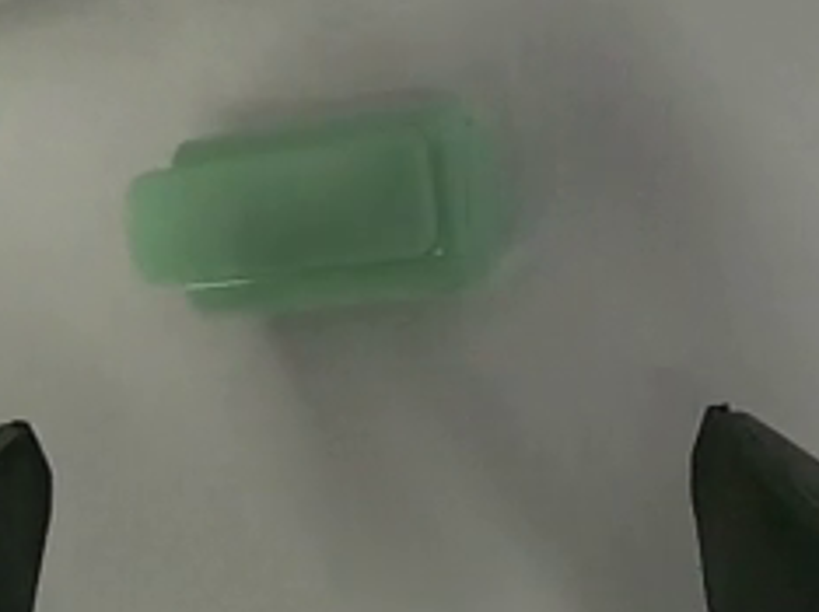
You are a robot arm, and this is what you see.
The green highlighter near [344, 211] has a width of 0.9 in.
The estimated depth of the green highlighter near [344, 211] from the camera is 6.6 in.
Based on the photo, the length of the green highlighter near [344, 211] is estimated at 1.9 in.
